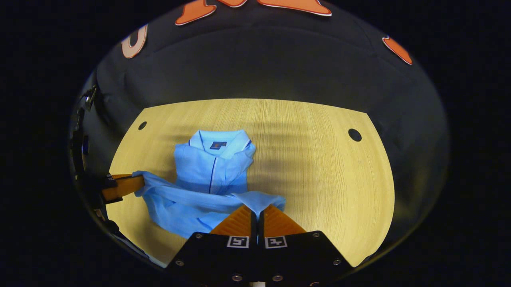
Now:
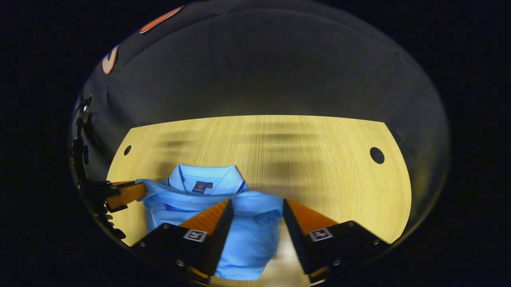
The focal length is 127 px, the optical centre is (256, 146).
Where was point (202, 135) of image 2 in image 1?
[216, 111]
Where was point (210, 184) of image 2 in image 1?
[225, 143]
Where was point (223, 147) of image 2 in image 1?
[235, 119]
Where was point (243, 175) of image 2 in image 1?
[249, 137]
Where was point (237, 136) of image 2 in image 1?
[245, 112]
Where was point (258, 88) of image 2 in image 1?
[264, 78]
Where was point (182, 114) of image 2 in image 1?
[199, 95]
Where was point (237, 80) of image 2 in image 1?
[249, 72]
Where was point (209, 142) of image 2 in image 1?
[223, 116]
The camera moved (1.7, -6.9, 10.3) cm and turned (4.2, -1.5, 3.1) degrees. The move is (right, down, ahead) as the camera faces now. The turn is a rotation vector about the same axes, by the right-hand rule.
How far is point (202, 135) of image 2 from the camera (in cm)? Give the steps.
Match in image 1: (216, 111)
Lens distortion: too large to triangulate
Estimated depth ≈ 34.3 cm
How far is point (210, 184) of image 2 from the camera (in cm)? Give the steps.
Match in image 1: (225, 143)
Lens distortion: too large to triangulate
Estimated depth ≈ 23.7 cm
